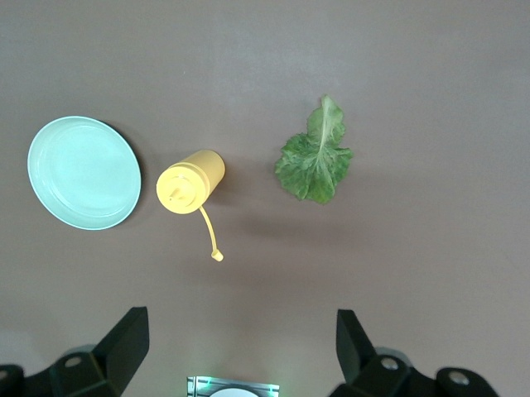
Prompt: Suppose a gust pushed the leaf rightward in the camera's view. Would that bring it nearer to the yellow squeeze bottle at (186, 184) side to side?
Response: no

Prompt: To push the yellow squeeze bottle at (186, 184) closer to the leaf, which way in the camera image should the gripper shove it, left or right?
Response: right

